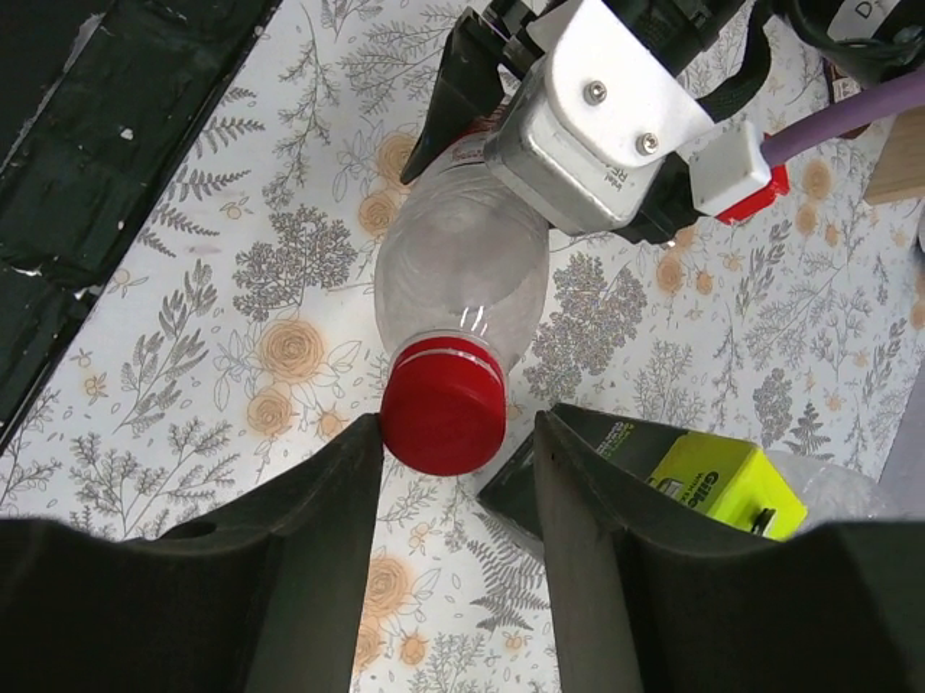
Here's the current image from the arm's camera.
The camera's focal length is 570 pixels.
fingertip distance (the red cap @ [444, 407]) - 19mm
